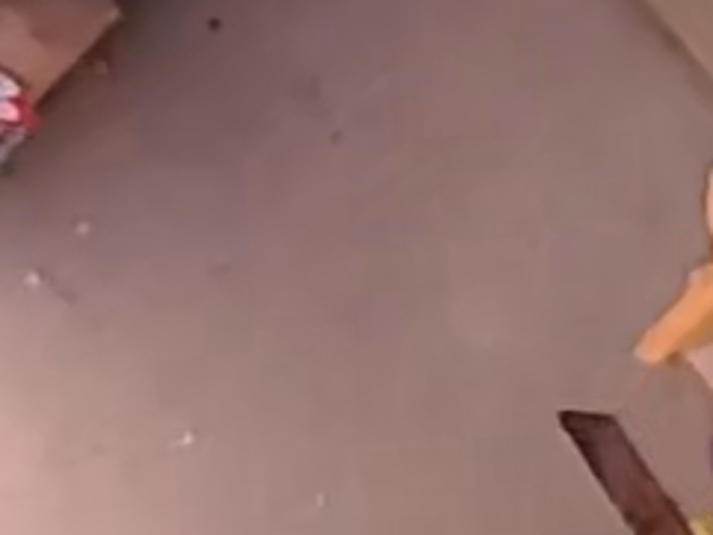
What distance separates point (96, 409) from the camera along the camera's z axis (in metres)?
0.822

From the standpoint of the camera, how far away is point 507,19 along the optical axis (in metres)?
0.789

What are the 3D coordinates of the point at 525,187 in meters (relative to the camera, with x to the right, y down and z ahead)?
(0.070, -0.033, 0.787)

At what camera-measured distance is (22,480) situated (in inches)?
32.39

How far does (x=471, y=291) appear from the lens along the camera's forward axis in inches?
31.26

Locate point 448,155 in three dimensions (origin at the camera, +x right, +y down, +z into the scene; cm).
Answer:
(3.9, -4.7, 79.9)

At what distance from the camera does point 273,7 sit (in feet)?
2.692

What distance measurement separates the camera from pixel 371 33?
810 millimetres

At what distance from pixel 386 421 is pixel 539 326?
77 millimetres

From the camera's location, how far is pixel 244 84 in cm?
82.1

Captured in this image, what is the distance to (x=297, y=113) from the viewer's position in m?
0.815

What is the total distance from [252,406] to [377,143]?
0.124 meters

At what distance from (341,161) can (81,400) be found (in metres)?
0.151

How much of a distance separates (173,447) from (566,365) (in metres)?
0.173

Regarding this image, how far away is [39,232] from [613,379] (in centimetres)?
25.2

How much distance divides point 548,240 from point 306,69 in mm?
128

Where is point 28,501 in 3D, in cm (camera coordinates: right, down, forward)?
(-13.9, 10.0, 82.1)

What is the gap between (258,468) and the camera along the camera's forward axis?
0.810 meters
